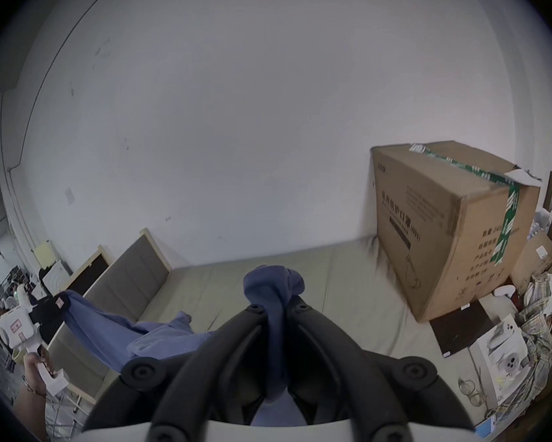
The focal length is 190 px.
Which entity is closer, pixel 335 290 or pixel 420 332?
pixel 420 332

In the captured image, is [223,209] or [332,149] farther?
[223,209]

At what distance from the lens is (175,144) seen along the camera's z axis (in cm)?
87.1

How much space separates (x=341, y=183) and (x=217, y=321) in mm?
911

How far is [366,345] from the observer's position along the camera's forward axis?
0.501 metres

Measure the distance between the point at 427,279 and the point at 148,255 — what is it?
156.2cm

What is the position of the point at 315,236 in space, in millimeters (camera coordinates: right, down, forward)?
(229, 91, 1059)

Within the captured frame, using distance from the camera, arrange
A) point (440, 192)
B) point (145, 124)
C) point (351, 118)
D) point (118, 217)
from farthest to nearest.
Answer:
point (118, 217), point (145, 124), point (351, 118), point (440, 192)

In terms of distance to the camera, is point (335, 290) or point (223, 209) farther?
point (223, 209)

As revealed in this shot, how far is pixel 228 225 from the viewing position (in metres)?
1.085

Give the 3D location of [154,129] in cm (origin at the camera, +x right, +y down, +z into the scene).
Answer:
(-69.5, -52.0, 83.1)

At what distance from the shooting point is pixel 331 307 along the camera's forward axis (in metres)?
0.693

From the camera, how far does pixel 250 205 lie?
1008mm

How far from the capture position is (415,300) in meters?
0.522

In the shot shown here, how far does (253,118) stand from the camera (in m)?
0.786

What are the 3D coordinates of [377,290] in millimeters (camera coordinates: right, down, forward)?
(431, 297, 682)

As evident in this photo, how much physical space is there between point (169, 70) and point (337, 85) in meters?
0.861

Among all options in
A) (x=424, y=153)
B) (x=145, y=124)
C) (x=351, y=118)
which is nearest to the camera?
(x=424, y=153)

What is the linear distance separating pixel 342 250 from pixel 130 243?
64.50 inches

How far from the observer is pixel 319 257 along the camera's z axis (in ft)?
3.230

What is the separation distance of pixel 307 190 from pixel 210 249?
740 millimetres

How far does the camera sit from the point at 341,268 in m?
0.863

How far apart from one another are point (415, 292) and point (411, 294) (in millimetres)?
40
